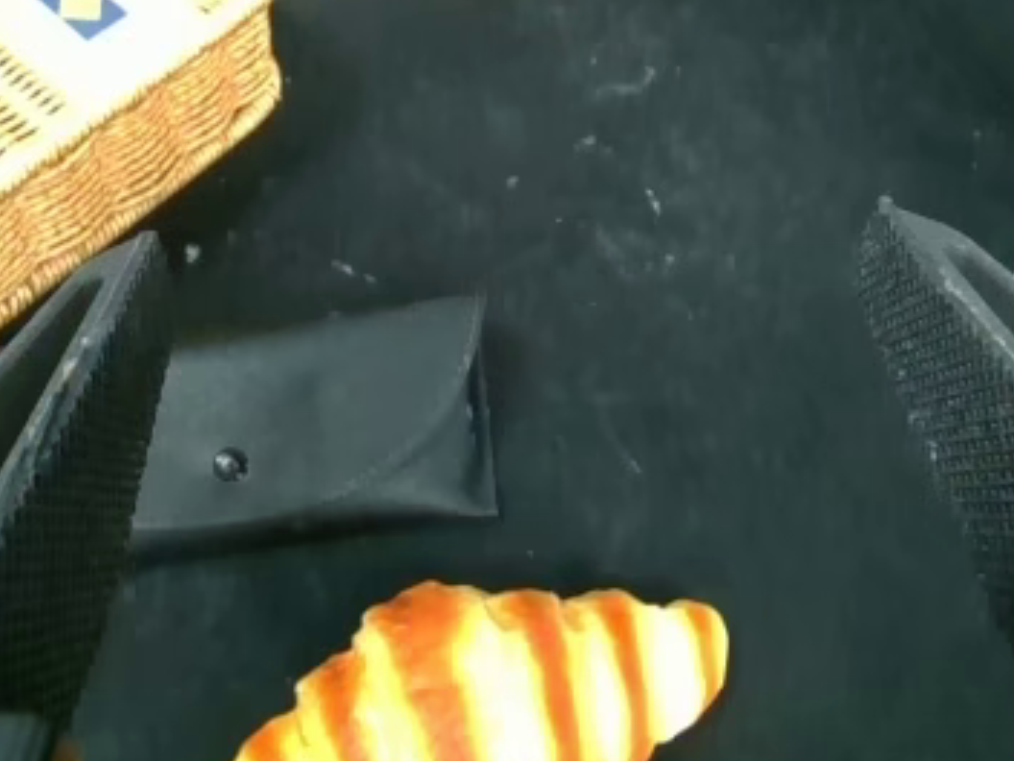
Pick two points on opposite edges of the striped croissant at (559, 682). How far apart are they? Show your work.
Actual span ≈ 12.2 cm
Opposite edges: (298, 689), (722, 679)
Span in the image = √((722 - 298)² + (689 - 679)²) = 424 px
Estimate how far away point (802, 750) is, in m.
0.281
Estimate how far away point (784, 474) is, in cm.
32.3
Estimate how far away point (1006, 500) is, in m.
0.092
